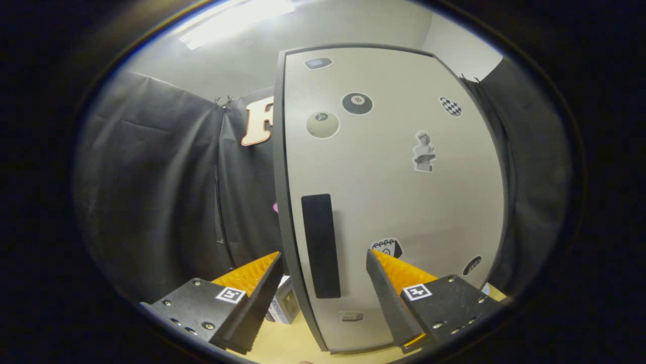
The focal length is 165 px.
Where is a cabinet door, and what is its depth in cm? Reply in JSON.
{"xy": [399, 191], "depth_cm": 18.5}
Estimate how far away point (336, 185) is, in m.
0.20
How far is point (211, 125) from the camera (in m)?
0.80
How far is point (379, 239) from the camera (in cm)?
18.3
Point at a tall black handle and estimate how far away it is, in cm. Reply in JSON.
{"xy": [321, 245], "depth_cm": 18.2}
